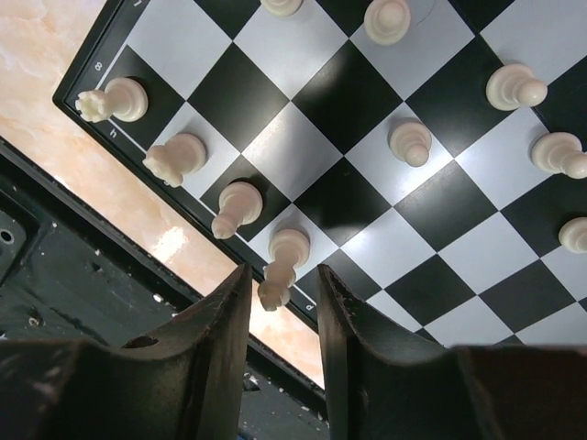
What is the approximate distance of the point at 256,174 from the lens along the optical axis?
0.161 m

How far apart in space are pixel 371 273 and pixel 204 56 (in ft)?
0.399

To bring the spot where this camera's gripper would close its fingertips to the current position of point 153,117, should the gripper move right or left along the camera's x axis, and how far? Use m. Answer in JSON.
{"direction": "left", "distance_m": 0.058}

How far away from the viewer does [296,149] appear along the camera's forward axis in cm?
15.4

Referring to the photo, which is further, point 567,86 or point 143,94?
point 143,94

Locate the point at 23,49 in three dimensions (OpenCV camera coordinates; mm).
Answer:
(-127, -82, 168)

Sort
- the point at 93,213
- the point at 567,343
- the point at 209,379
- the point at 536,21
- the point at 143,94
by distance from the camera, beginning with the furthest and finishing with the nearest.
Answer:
the point at 93,213, the point at 567,343, the point at 143,94, the point at 536,21, the point at 209,379

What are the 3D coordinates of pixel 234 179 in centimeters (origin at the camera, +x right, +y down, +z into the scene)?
(-2.7, -2.0, 16.4)

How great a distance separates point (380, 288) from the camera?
178 millimetres

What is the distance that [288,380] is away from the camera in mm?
243

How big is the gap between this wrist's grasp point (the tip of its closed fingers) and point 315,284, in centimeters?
3.9

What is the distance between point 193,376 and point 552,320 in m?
0.182

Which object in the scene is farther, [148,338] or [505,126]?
[505,126]

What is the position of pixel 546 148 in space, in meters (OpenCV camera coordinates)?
(0.095, -0.028, 0.134)

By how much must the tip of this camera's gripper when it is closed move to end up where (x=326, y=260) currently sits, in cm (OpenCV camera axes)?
(2.0, -0.2, 2.7)

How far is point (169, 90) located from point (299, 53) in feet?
0.187

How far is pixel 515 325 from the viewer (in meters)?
0.177

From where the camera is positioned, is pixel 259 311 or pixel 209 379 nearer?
pixel 209 379

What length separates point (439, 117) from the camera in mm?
140

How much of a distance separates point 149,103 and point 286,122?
2.39 inches

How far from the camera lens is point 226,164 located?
0.161m

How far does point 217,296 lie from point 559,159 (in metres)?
0.128

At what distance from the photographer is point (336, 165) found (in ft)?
0.506

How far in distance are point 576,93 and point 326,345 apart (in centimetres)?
12.9

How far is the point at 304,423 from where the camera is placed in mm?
255

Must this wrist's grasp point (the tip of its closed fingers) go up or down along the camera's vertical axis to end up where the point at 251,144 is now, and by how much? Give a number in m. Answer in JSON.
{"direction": "up", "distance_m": 0.054}

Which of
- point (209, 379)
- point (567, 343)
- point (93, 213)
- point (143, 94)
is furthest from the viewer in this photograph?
point (93, 213)
